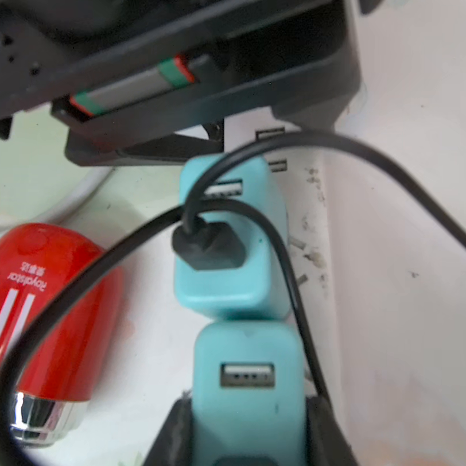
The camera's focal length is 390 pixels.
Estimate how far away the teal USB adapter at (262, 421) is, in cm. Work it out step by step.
Physical size ~ 2.4 cm
Opposite edges: (193, 421), (306, 421)
Size in the image = 306 - 193 = 113 px
Distance from the camera = focal length * physical size / size in the image = 390 * 2.4 / 113 = 8.3 cm
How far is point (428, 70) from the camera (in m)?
0.195
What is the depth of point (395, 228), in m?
0.172
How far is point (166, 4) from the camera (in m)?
0.073
